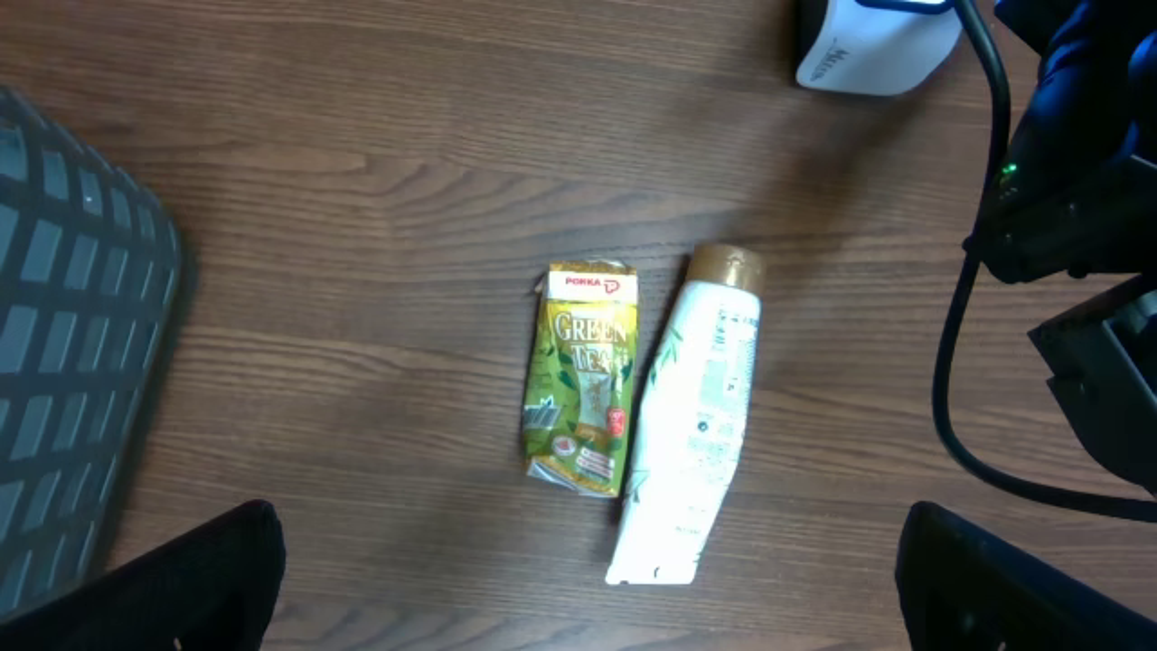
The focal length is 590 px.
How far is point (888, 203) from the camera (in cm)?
41.4
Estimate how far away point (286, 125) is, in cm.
37.9
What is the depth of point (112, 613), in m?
0.063
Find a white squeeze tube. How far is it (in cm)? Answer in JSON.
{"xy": [696, 389], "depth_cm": 35.1}
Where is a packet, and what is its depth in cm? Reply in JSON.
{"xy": [581, 378], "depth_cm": 34.0}
